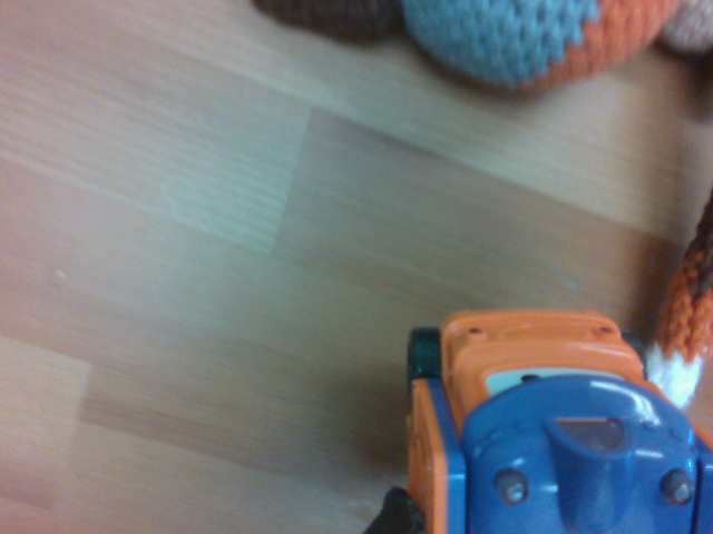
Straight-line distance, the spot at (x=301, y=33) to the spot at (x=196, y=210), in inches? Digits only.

2.3

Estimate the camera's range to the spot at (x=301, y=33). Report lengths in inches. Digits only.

7.7

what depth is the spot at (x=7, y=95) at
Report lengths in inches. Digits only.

7.5

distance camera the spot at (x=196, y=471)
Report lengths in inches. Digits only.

7.8

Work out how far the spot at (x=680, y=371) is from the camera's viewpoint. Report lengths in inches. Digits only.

7.9

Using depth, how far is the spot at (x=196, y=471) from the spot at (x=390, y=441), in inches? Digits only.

2.3

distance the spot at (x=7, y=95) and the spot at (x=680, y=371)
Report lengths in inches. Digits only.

8.2

